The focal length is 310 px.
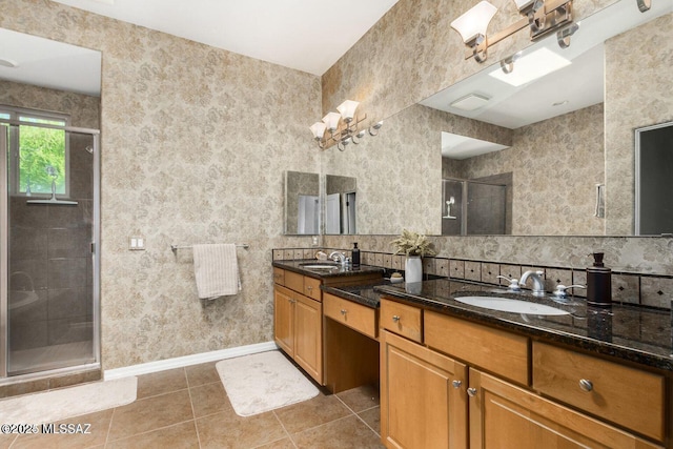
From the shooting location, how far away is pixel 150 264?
273cm

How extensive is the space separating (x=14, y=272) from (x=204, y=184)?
163 centimetres

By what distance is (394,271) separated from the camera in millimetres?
2455

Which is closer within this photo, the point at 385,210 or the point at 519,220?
the point at 519,220

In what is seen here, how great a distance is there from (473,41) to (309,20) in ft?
4.98

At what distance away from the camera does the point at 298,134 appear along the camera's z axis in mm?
3432

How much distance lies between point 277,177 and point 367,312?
78.8 inches

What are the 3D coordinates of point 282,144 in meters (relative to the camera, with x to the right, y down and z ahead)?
(-0.58, -0.85, 3.33)

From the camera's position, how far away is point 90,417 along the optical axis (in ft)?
6.66

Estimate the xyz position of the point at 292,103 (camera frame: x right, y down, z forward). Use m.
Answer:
(-0.47, -1.31, 3.41)

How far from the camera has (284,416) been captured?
2012 millimetres

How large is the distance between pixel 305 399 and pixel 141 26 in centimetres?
331

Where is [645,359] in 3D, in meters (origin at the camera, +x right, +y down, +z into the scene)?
(0.72, 0.31, 0.73)

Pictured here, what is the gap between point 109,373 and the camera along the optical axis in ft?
8.36

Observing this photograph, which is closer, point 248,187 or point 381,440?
point 381,440

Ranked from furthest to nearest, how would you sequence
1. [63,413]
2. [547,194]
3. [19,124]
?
[19,124] > [63,413] > [547,194]

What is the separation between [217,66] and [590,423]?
3.51m

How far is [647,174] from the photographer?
1.21 metres

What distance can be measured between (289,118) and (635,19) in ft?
9.03

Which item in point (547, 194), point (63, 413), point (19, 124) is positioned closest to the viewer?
point (547, 194)

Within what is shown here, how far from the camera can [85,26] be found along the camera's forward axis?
2521 mm

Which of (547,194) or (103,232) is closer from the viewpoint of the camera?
(547,194)

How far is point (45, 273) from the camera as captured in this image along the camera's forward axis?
2771 mm
